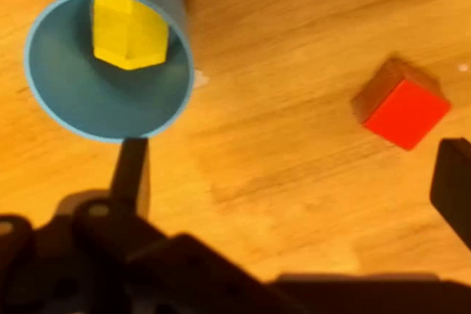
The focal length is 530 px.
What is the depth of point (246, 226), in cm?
39.8
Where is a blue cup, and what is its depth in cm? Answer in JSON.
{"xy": [114, 103], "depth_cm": 29.8}
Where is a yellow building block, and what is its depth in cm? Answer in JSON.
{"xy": [130, 27], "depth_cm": 27.3}
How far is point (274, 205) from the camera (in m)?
0.386
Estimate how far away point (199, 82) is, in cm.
34.1
